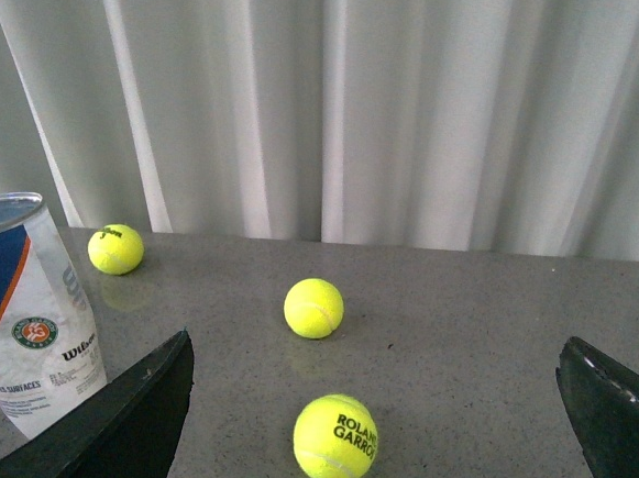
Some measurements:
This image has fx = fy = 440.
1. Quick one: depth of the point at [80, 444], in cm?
About 6.6 centimeters.
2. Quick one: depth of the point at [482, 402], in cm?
About 42.5 centimeters.
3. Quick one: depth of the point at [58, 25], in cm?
About 58.9 centimeters.
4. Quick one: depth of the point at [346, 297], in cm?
About 57.7 centimeters.
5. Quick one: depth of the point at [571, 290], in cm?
About 59.6 centimeters.
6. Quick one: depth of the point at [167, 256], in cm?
About 66.6 centimeters.
